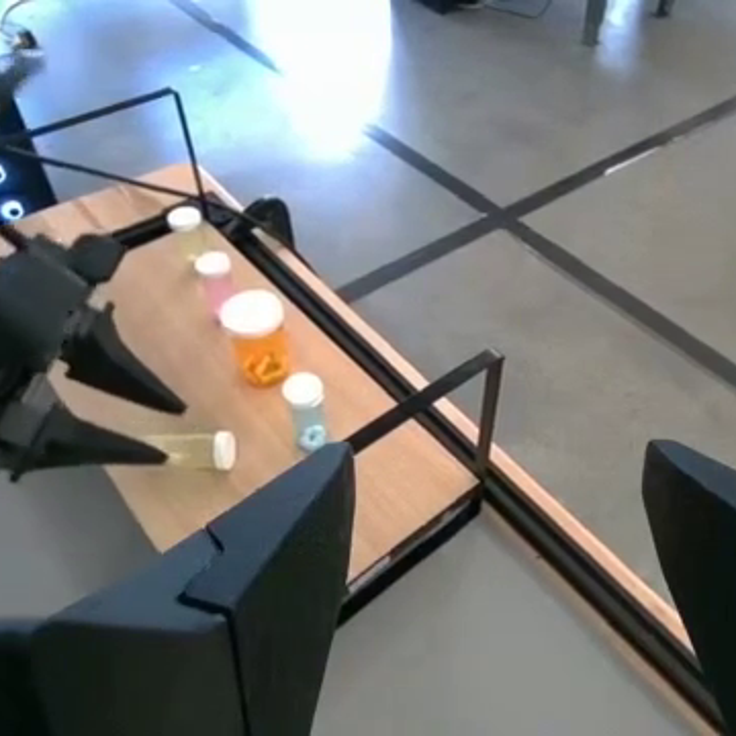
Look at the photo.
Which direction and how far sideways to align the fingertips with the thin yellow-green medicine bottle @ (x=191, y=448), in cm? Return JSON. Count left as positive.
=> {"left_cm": 19.9}
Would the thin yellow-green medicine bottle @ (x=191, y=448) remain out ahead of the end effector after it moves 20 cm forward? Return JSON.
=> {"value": true}
